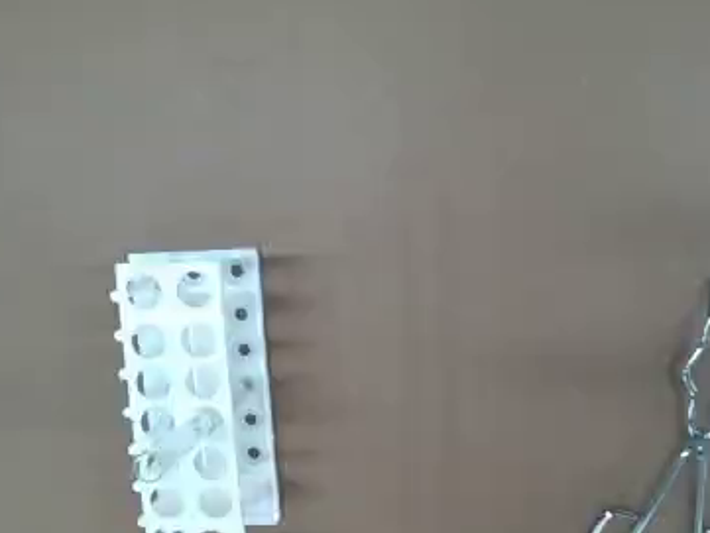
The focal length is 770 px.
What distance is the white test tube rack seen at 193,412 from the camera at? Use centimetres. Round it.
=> around 50 cm
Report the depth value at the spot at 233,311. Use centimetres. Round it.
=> around 58 cm
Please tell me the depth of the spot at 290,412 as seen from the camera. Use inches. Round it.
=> around 23 in
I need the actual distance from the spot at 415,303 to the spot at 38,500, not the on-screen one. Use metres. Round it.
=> around 0.36 m
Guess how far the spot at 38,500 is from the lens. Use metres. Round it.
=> around 0.63 m
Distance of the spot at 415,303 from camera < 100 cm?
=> yes
